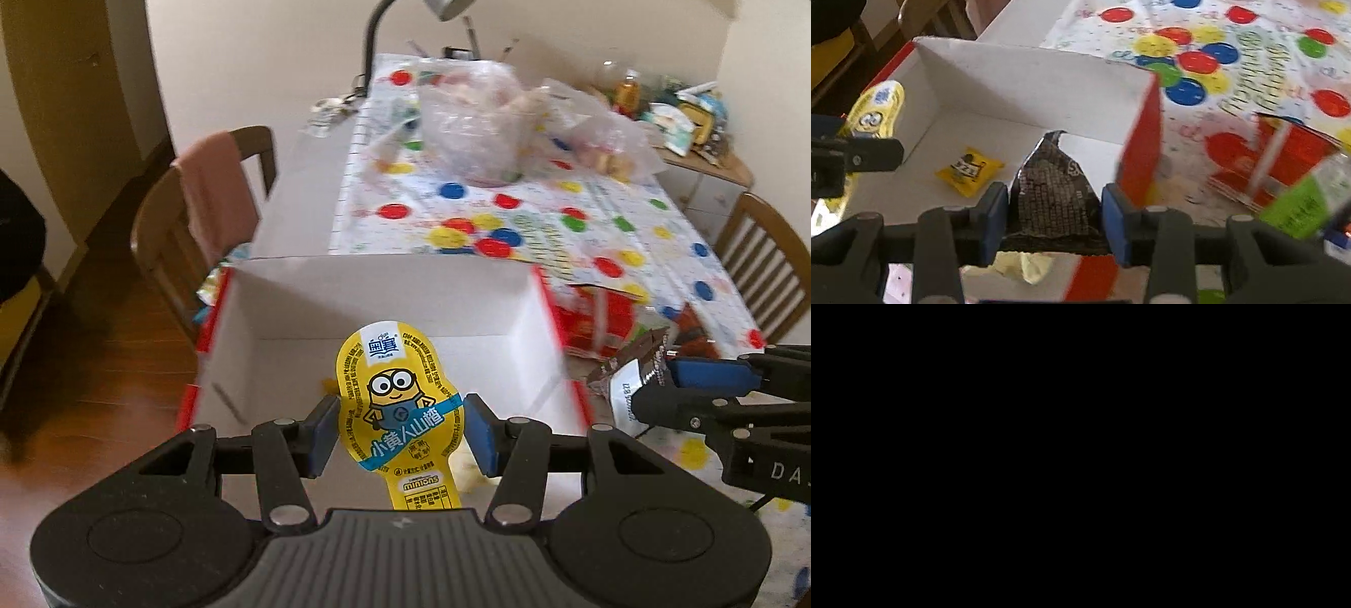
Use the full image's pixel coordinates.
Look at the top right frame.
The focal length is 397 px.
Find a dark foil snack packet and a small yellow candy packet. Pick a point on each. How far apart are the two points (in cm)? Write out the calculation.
Dark foil snack packet: at (1054, 195), depth ≈ 13.7 cm
Small yellow candy packet: at (969, 170), depth ≈ 38.6 cm
Offset in the image plane ≈ 9.4 cm
Depth offset = 38.6 - 13.7 = 24.9 cm
Total distance = √(offset in the image plane² + depth offset²) = √(9.4² + 24.9²) = 26.6 cm
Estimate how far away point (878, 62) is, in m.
2.021
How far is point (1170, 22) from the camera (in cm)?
53.2
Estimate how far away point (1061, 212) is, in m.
0.135
